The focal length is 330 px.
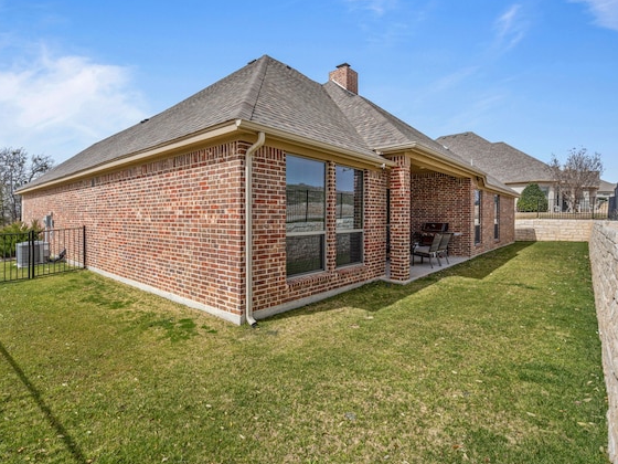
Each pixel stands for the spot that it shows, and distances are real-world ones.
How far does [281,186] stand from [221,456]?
3.98 m

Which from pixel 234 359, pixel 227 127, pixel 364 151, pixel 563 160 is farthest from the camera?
pixel 563 160

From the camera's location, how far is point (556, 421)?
2837mm

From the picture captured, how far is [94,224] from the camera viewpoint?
9.13 metres

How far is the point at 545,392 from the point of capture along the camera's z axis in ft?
10.7

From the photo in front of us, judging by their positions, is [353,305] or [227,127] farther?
[353,305]

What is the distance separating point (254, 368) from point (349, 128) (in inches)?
251

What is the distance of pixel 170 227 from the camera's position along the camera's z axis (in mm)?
6257

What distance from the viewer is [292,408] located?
9.70 feet

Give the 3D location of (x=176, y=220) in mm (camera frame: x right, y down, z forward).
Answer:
(-2547, -226, 6123)

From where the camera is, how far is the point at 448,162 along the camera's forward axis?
9301 mm

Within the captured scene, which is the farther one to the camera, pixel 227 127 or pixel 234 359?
pixel 227 127

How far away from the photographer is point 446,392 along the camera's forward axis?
3.26 metres

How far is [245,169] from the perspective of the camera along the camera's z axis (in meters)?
4.92

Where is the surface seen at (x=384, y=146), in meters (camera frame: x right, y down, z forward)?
(1.73, -1.98, 7.60)

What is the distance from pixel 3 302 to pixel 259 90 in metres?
6.58

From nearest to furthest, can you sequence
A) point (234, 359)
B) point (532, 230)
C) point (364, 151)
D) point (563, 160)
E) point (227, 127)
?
point (234, 359)
point (227, 127)
point (364, 151)
point (532, 230)
point (563, 160)

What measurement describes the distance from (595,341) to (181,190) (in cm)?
671

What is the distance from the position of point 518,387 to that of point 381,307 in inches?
108

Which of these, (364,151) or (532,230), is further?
(532,230)

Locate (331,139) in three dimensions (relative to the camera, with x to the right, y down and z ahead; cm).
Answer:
(43, -181, 641)

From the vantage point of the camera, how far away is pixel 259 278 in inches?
205

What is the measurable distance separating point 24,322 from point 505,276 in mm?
10418
